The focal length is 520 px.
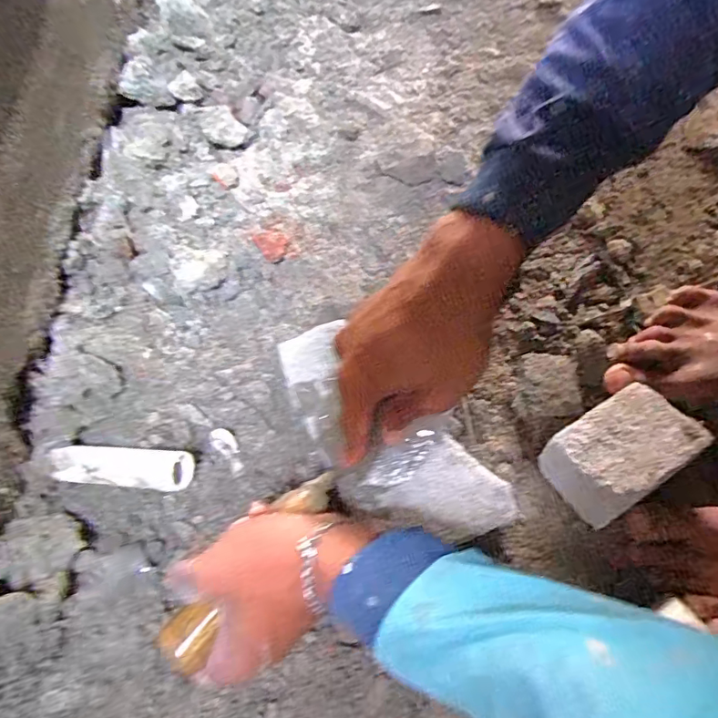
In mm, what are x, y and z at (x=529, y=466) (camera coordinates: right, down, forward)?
(155, 98, 467)

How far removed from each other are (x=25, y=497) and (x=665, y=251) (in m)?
0.658

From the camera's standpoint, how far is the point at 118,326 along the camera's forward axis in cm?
50.3

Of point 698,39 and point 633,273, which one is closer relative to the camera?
point 698,39

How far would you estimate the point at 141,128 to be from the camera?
1.893 ft

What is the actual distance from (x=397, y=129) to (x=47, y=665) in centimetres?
59.2

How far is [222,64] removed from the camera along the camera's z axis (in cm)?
62.7

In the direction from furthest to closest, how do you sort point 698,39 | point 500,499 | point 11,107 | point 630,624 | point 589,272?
1. point 589,272
2. point 11,107
3. point 500,499
4. point 698,39
5. point 630,624

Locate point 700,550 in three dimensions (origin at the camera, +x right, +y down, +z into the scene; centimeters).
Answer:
(27.4, 15.4, 41.5)

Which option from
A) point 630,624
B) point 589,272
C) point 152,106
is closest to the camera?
point 630,624

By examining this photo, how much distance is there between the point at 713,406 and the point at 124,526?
1.722ft

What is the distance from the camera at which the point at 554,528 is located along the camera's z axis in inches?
17.54

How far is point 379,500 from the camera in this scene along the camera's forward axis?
39.5 cm

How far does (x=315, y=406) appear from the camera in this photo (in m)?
0.415

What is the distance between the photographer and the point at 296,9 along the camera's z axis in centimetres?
67.4

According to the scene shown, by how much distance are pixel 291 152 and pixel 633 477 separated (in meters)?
0.467

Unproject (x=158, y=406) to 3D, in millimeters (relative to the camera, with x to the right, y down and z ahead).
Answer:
(-184, 44, 473)

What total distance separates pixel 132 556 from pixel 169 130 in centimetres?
44.5

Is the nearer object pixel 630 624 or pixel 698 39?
pixel 630 624

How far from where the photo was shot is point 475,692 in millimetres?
233

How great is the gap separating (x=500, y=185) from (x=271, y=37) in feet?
1.731

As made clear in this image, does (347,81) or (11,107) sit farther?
(347,81)

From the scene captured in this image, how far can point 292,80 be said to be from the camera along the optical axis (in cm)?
60.8
